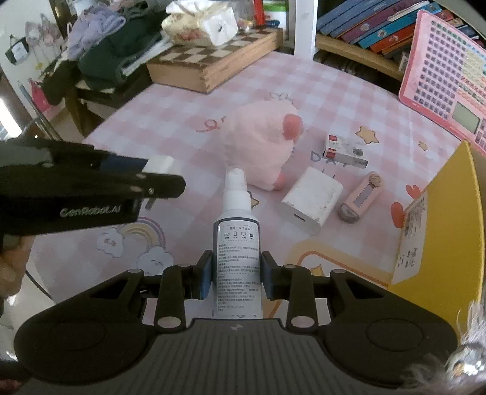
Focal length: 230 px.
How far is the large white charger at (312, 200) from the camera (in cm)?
20.6
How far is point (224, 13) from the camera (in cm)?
30.5
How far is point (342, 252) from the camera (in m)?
0.191
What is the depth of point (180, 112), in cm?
31.6
